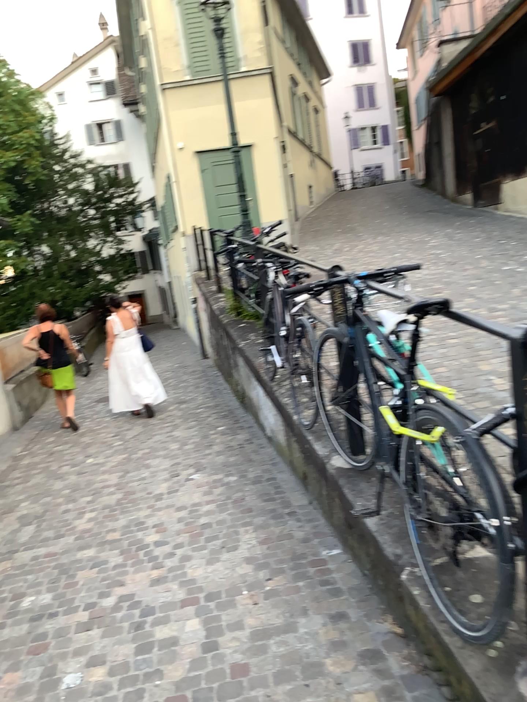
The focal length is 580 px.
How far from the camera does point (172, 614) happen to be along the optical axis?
2.75m

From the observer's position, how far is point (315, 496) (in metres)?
3.87

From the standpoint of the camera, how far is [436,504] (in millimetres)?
1948

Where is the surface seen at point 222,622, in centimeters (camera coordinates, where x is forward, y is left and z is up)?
(261, 19, -122)

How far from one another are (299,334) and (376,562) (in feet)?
4.68

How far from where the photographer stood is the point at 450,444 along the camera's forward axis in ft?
6.98

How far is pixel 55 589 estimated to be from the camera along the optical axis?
3.20m

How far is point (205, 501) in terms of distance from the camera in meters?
4.14

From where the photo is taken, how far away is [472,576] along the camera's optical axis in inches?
79.6

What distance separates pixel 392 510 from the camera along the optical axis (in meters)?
2.42

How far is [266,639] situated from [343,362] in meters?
1.23

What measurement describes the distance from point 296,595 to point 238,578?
0.37 m

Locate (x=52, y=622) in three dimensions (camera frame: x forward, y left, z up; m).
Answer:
(2.88, 1.05, -1.35)

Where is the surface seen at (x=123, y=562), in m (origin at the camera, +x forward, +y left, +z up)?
(3.40, 0.82, -1.24)

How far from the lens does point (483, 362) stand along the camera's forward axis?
4.32 metres

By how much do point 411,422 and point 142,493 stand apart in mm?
2972

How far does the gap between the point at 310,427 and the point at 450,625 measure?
1.72 metres

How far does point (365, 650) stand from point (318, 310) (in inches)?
60.0
